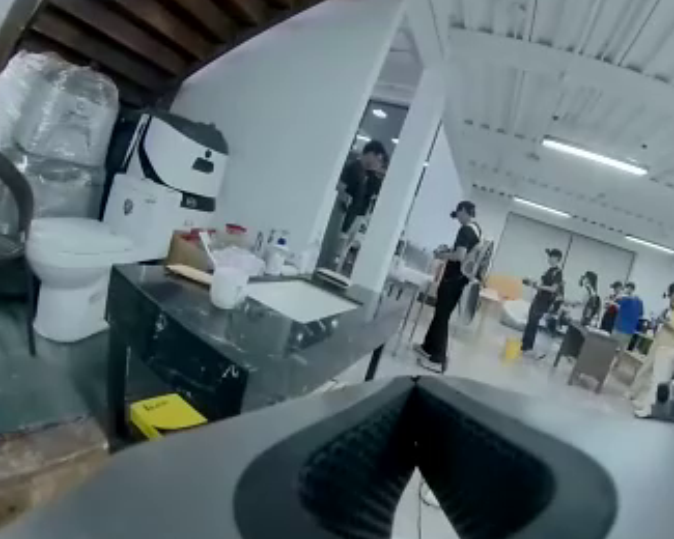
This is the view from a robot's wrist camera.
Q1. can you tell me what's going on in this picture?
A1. it's a tilted view from a gripper in a bright indoor workspace, with a cluttered dark table and a white toilet on the left and several people standing around in the background.

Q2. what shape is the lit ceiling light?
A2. it's a long, thin strip.

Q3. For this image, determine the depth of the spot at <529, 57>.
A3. About 1.72 m

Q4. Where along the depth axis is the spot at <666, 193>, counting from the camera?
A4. About 2.50 m

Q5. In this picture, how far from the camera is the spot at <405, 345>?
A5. About 3.47 m

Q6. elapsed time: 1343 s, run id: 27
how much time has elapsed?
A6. 1343 seconds have elapsed.

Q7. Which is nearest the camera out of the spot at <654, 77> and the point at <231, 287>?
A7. The point at <231, 287>

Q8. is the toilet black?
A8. no, it's white.

